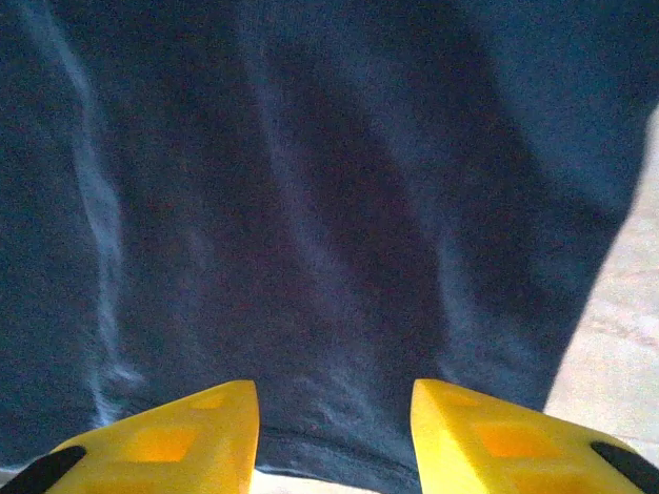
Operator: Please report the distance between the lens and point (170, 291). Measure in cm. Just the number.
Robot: 14.1
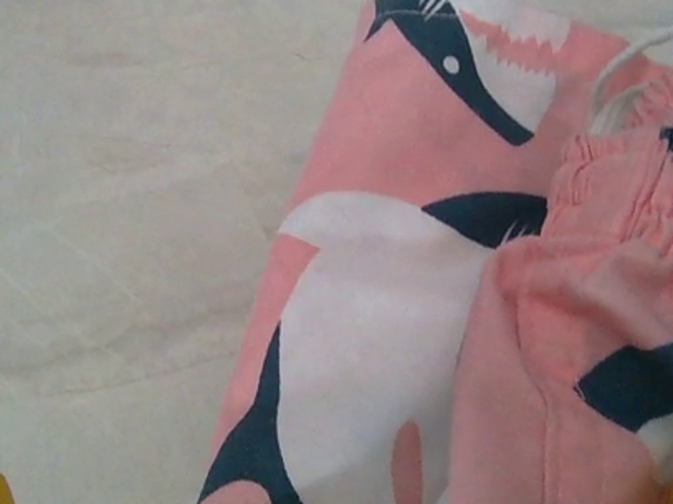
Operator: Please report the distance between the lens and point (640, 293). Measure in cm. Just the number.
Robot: 9.4
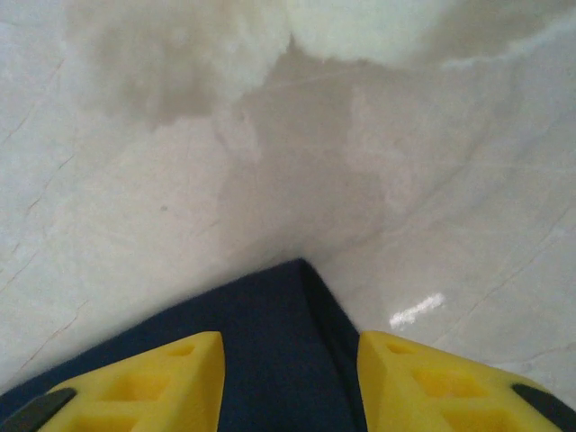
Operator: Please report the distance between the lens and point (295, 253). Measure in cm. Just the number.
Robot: 12.5
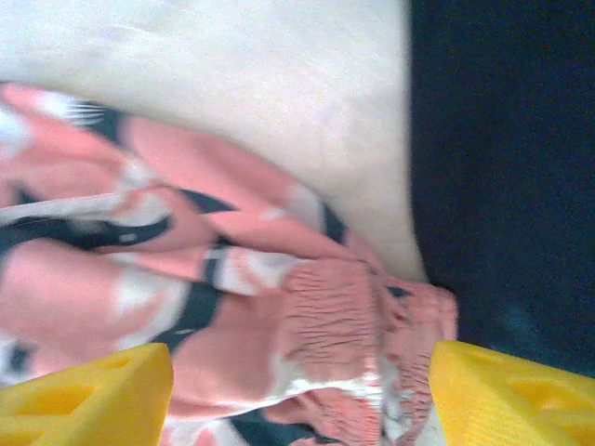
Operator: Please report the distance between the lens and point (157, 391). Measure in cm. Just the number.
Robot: 8.6
